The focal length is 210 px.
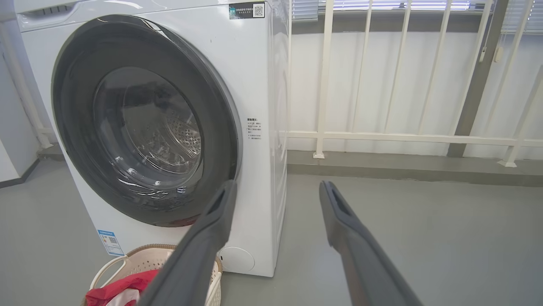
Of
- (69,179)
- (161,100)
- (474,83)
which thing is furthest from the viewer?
(69,179)

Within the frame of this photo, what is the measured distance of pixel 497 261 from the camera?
60.4 cm

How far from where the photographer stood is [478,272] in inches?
22.69

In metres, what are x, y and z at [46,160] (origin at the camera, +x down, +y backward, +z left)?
(0.074, -1.485, 1.712)

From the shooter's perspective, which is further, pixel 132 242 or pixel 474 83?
pixel 474 83

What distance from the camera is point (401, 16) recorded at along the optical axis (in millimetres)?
960

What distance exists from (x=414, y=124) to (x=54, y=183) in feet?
6.81

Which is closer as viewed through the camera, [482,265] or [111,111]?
[111,111]

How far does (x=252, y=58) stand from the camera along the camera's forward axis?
1.235 feet

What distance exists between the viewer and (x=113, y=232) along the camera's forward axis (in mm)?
603

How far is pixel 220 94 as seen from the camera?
1.212ft

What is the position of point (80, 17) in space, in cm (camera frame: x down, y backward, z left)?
(-26.6, -39.1, 38.5)

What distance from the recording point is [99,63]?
0.40m

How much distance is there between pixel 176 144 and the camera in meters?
0.49

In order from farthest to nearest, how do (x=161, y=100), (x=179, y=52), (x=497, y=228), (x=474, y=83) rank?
(x=474, y=83) → (x=497, y=228) → (x=161, y=100) → (x=179, y=52)

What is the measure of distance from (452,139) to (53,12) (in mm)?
1566

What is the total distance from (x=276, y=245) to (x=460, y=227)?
71.1 centimetres

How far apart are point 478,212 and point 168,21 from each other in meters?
1.24

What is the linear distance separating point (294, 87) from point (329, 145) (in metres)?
0.41

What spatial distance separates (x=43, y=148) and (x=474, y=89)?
2.82 meters

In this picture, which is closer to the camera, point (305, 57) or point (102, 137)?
point (102, 137)

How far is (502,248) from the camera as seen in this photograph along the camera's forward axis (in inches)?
25.47

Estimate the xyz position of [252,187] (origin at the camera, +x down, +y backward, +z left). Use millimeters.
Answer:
(83, -468, 45)
